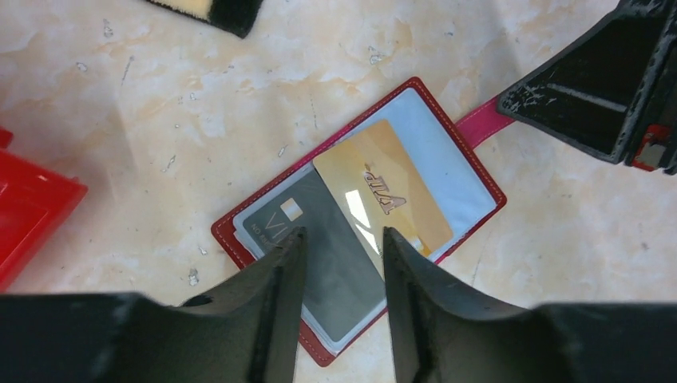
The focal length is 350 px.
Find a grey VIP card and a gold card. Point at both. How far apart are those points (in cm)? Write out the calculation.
Grey VIP card: at (344, 293), depth ≈ 19.7 cm
Gold card: at (365, 167), depth ≈ 20.3 cm
Offset in the image plane ≈ 7.3 cm
Depth offset = 20.3 − 19.7 = 0.6 cm
Total distance = √(offset in the image plane² + depth offset²) = √(7.3² + 0.6²) = 7.3 cm
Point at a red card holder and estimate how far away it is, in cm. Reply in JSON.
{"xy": [483, 124], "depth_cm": 22.9}
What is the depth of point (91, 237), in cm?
18.0
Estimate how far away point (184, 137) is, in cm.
19.4
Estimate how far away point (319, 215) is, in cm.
19.5
